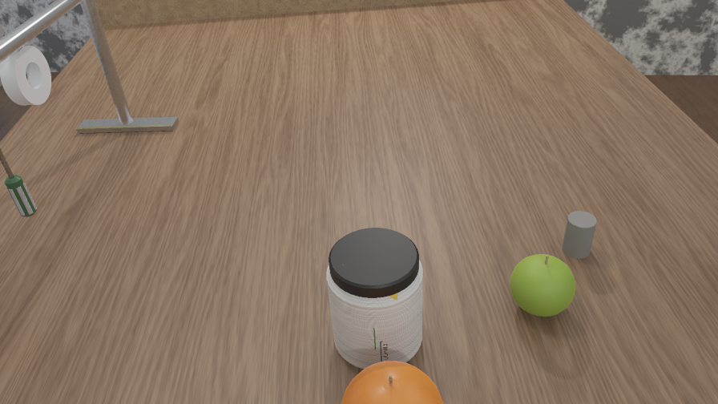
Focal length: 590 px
Input: From this vantage point, how far off is the screwdriver at pixel x=18, y=191?
Output: 0.676 m
Input: Give me the range from the camera to the spot at x=648, y=109.
Output: 0.920 m
Input: distance camera the cylinder at pixel x=578, y=234
Output: 0.636 m
Input: does the jar at pixel x=375, y=296 sit further than 0.9 m away from the lens
Write 1 for yes and 0 for no.
Output: 0
